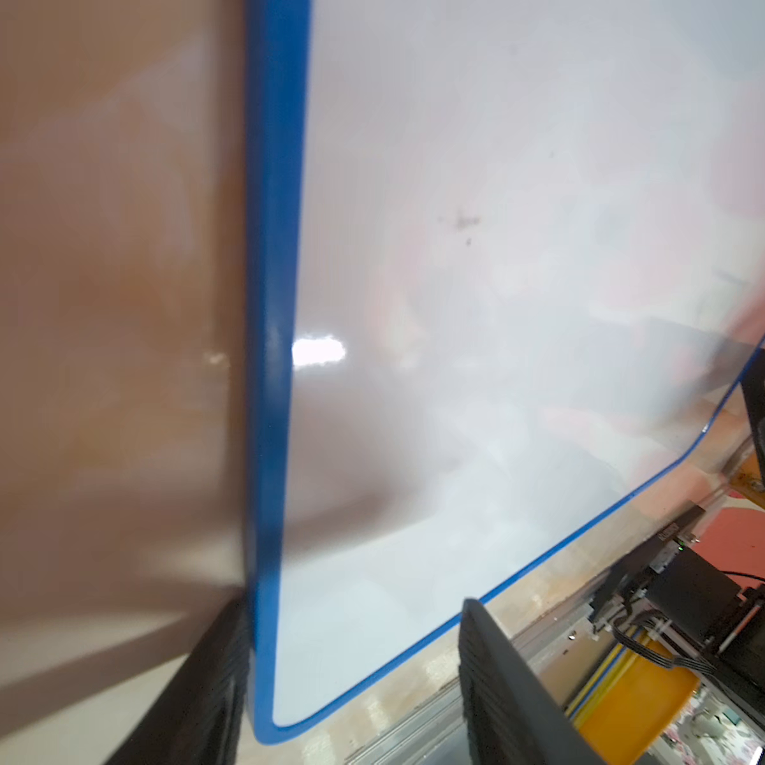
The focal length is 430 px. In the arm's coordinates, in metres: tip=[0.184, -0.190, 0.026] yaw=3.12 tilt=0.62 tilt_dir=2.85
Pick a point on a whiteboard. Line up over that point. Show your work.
Whiteboard: pixel (537, 179)
Spot straight below the gripper: (326, 565)
Gap right in the image ≈ 0.042 m
Gap up in the image ≈ 0.079 m
Image right, in the arm's axes = (cos(yaw), sin(yaw)) = (cos(3.12), sin(3.12)) = (-1.000, 0.022)
Image up, in the arm's axes = (-sin(yaw), cos(yaw)) = (-0.022, -1.000)
Move = gap right · image right + gap up · image up = 0.042 · (-1.000, 0.022) + 0.079 · (-0.022, -1.000) = (-0.044, -0.078) m
Target = tip + move = (0.184, -0.190) + (-0.044, -0.078) = (0.140, -0.268) m
Length of the move = √((-0.044)² + (-0.078)²) = 0.090 m
Lined up before moving (within 0.02 m)? 0.090 ≥ 0.02, so no
